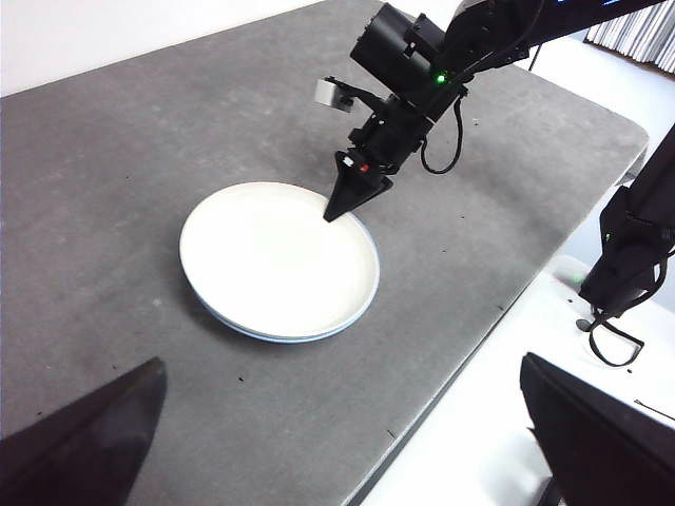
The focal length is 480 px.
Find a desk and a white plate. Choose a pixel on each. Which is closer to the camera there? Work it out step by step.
Desk: pixel (107, 158), depth ~ 68.3 cm
White plate: pixel (275, 258), depth ~ 55.2 cm
Depths: 55.2 < 68.3
Closer: white plate
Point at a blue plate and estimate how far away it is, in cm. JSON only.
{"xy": [248, 330], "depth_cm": 48.0}
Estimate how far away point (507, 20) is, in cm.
41.7
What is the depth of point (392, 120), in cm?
51.1
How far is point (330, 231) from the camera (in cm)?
59.6
